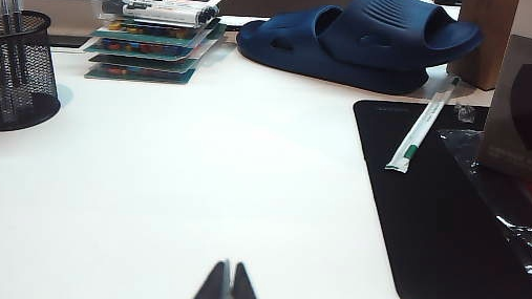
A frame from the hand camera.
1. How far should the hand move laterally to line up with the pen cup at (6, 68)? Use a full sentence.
Laterally, the pen cup at (6, 68) lies away from the gripper tips by 25.4 centimetres to the left.
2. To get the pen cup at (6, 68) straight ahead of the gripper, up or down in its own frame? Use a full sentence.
To aim directly at the pen cup at (6, 68), the end effector must shift, in its own frame, down.
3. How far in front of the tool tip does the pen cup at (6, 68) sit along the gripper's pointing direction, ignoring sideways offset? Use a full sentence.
The pen cup at (6, 68) lies ahead of the gripper tips, along the gripper axis, by 33.3 centimetres.
